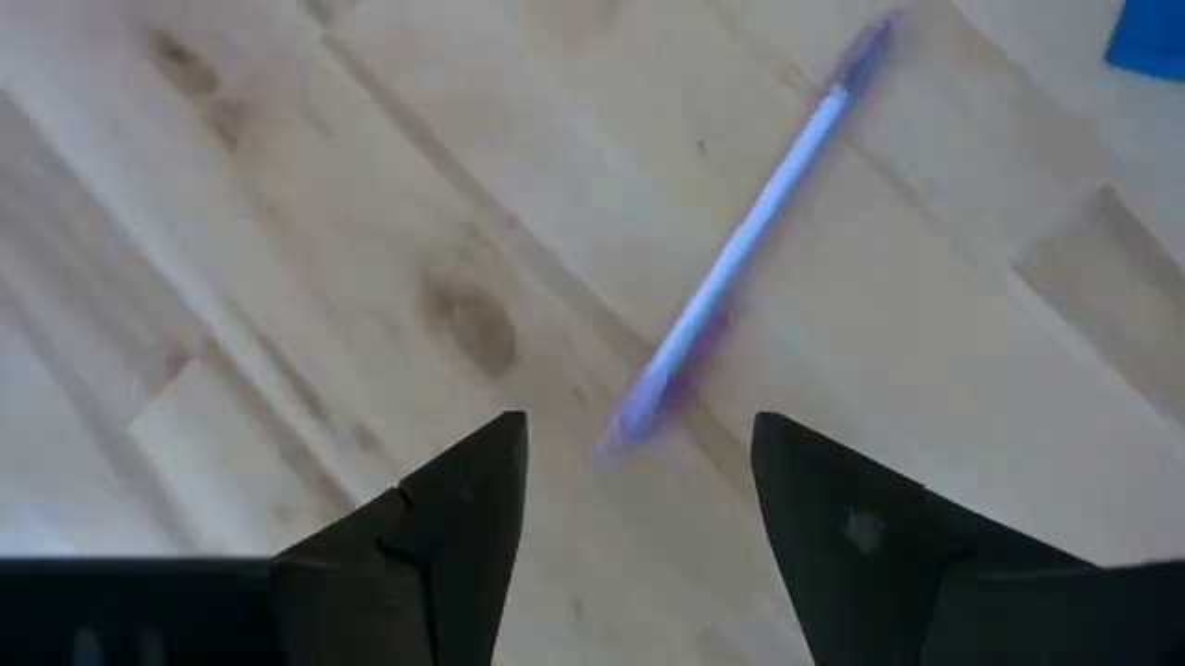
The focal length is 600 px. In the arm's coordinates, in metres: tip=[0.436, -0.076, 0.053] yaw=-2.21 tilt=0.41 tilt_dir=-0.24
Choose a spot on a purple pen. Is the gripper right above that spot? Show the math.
Purple pen: pixel (636, 419)
Where the gripper would land: (670, 413)
Gap right in the image ≈ -0.010 m
Gap up in the image ≈ -0.002 m
Image right, in the arm's axes = (cos(yaw), sin(yaw)) = (cos(-2.21), sin(-2.21)) = (-0.597, -0.803)
Image up, in the arm's axes = (-sin(yaw), cos(yaw)) = (0.803, -0.597)
Move = gap right · image right + gap up · image up = -0.010 · (-0.597, -0.803) + (-0.002) · (0.803, -0.597) = (0.004, 0.009) m
New position = tip + move = (0.436, -0.076) + (0.004, 0.009) = (0.440, -0.067) m
Length of the move = √(0.004² + 0.009²) = 0.010 m
Lined up (within 0.02 m)? 0.010 < 0.02, so yes
